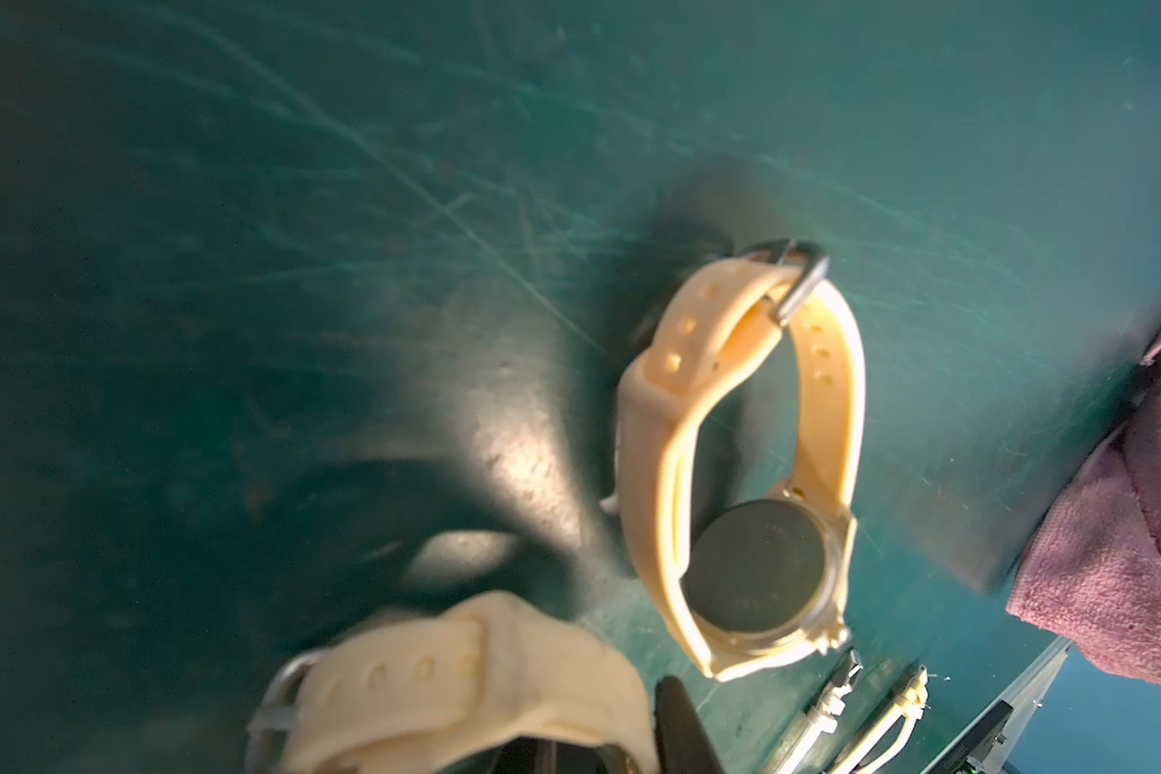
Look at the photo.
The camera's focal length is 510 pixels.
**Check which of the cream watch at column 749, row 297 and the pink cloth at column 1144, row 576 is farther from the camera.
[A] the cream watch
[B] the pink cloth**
B

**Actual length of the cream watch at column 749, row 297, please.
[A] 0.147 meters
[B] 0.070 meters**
B

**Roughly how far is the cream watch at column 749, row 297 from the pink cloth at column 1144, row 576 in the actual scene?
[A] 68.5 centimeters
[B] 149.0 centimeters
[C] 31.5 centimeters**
C

